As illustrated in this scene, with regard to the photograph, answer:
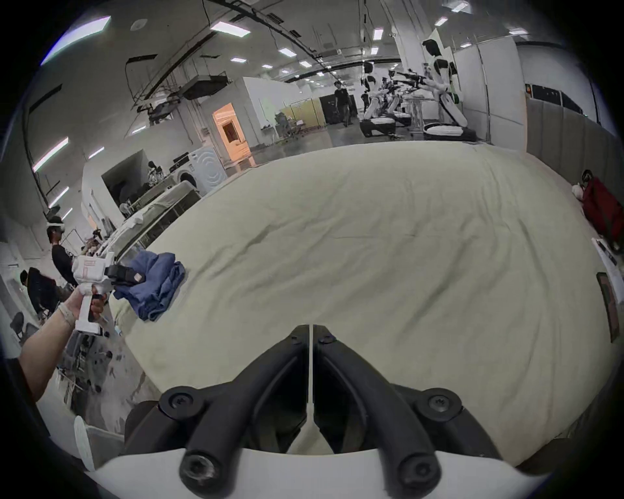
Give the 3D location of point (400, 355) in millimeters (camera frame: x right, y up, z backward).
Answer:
(90, -108, -155)

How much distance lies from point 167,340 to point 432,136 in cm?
272.4

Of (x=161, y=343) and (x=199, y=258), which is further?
(x=199, y=258)

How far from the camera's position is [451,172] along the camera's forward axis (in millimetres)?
409

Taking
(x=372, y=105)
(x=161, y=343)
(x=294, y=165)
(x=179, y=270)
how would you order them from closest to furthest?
(x=161, y=343) → (x=179, y=270) → (x=294, y=165) → (x=372, y=105)

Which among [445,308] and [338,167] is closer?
[445,308]

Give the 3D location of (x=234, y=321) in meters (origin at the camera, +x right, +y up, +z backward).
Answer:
(-0.113, -0.104, -0.242)

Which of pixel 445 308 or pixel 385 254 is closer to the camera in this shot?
pixel 445 308

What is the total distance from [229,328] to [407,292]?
246 millimetres

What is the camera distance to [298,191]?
539 millimetres

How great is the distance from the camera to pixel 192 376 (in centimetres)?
18.4

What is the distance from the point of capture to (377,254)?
26.6 centimetres

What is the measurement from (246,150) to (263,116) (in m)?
1.577

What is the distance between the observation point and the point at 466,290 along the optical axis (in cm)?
17.5

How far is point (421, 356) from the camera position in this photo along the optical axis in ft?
0.478

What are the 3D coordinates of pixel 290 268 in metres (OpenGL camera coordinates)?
(-0.036, -0.030, -0.295)

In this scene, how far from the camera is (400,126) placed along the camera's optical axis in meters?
3.400

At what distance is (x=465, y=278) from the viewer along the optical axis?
7.34 inches

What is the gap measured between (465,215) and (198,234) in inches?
28.33

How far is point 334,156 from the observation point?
77.6 cm

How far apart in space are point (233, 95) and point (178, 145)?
291.4 cm

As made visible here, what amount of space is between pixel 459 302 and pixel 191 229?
2.566 feet

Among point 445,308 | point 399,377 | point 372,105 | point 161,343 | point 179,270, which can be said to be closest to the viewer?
point 399,377
